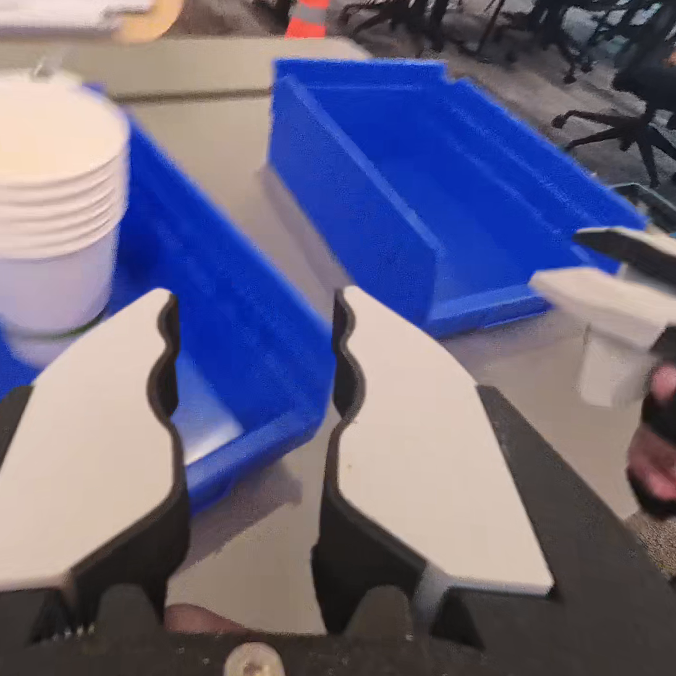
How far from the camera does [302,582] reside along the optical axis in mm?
271

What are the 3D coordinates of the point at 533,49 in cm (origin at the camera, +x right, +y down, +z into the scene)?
(130.1, -202.6, 372.3)

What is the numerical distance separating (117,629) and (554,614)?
0.165 ft

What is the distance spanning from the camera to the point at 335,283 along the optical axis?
17.14 inches

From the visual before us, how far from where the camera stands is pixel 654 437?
27.3 centimetres

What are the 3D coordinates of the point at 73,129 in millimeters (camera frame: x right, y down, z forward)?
(-128, -100, 218)

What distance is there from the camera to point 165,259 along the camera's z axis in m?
0.341

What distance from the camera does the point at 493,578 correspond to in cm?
6.6

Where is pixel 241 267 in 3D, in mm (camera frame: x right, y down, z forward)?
(-60, -41, 287)

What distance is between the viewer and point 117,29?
372 millimetres

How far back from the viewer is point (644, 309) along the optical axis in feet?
0.745

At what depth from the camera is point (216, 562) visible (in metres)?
0.262

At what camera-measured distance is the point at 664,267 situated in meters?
0.284
